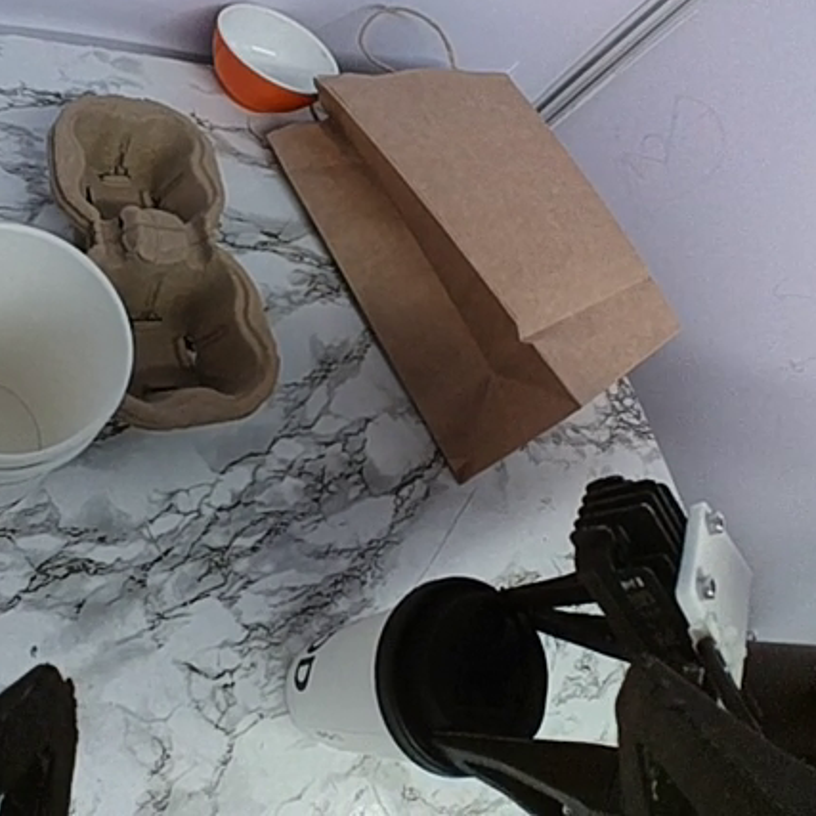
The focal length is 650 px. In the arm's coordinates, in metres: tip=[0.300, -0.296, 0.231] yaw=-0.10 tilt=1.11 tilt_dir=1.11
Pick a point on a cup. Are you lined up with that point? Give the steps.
Cup: pixel (2, 329)
Going straight down, the gripper lands at: (68, 706)
Gap right in the picture ≈ -0.066 m
Gap up in the picture ≈ 0.142 m
Picture right, in the arm's axes = (cos(yaw), sin(yaw)) = (cos(-0.10), sin(-0.10)) = (0.995, -0.100)
Picture up, in the arm's axes = (-sin(yaw), cos(yaw)) = (0.100, 0.995)
Move = gap right × picture right + gap up × picture up = -0.066 × (0.995, -0.100) + 0.142 × (0.100, 0.995) = (-0.051, 0.148) m
New position = tip + move = (0.300, -0.296) + (-0.051, 0.148) = (0.249, -0.148) m
Length of the move = √((-0.051)² + 0.148²) = 0.157 m
Lined up (within 0.02 m)? 0.157 ≥ 0.02, so no
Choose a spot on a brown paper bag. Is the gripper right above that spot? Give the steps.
Brown paper bag: pixel (503, 289)
Going straight down, the gripper lands at: (68, 706)
Gap right in the picture ≈ 0.204 m
Gap up in the picture ≈ 0.254 m
Picture right, in the arm's axes = (cos(yaw), sin(yaw)) = (cos(-0.10), sin(-0.10)) = (0.995, -0.100)
Picture up, in the arm's axes = (-sin(yaw), cos(yaw)) = (0.100, 0.995)
Move = gap right × picture right + gap up × picture up = 0.204 × (0.995, -0.100) + 0.254 × (0.100, 0.995) = (0.228, 0.232) m
New position = tip + move = (0.300, -0.296) + (0.228, 0.232) = (0.528, -0.064) m
Length of the move = √(0.228² + 0.232²) = 0.325 m
Lined up (within 0.02 m)? 0.325 ≥ 0.02, so no
